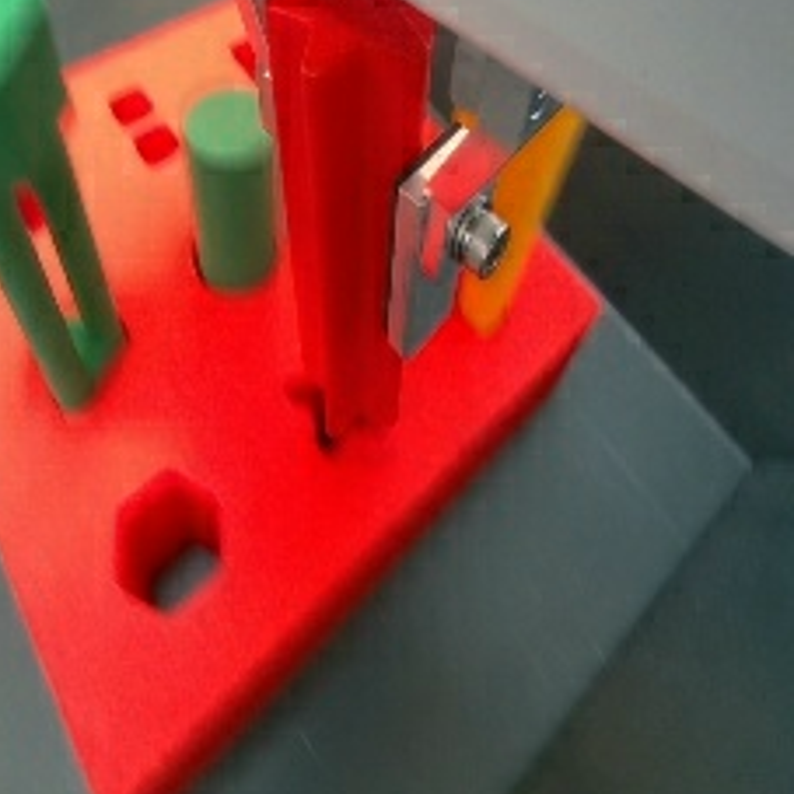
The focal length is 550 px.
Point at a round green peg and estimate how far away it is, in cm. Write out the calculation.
Position in the image: (229, 148)
Endpoints: (196, 194), (269, 186)
Size in the image = sqrt((269 - 196)**2 + (194 - 186)**2) = 73 px
Physical size ~ 2.6 cm
Depth = focal length * physical size / size in the image = 550 * 2.6 / 73 = 19.6 cm
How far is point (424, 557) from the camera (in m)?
0.233
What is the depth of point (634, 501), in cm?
25.2
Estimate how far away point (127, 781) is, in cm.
14.7
